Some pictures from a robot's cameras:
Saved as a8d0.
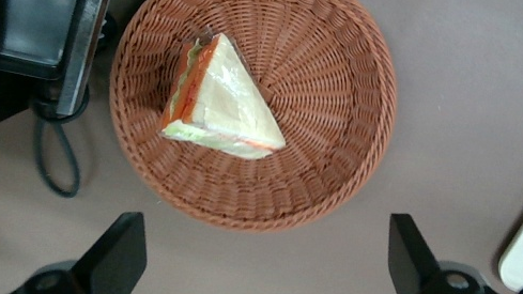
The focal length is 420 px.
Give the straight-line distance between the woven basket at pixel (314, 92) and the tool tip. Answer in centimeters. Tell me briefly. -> The fingertips are 30.2 centimeters from the woven basket at pixel (314, 92).
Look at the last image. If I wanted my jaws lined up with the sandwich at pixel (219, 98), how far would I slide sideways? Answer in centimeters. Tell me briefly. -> Roughly 6.1 centimeters to the left for the sandwich at pixel (219, 98).
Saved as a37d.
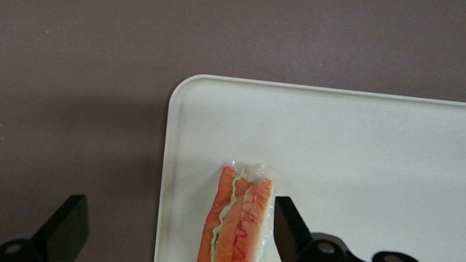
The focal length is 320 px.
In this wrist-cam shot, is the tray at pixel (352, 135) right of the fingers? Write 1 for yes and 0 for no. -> 1
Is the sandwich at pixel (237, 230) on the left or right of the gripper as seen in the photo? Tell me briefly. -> Going by the photo, right.
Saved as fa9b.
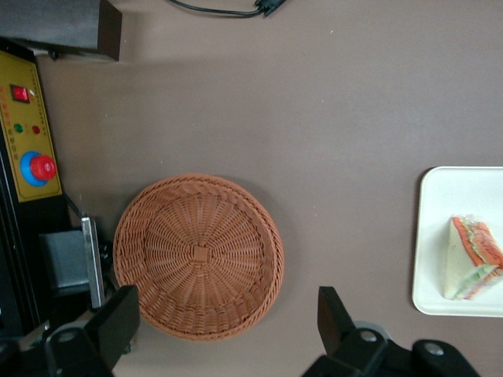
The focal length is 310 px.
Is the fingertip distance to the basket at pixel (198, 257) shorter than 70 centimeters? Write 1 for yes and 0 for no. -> 1
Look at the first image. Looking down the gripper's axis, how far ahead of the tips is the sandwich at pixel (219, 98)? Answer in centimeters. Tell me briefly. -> Approximately 22.0 centimeters.
